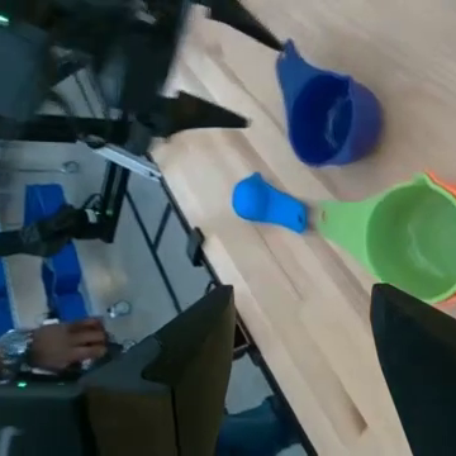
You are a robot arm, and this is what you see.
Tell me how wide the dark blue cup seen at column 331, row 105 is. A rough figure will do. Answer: 91 millimeters
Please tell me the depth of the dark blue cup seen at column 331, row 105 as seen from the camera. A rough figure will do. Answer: 364 millimeters
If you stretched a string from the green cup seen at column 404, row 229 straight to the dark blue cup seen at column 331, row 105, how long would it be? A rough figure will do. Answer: 133 millimeters
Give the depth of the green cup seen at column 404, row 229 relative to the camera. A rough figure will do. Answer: 305 millimeters
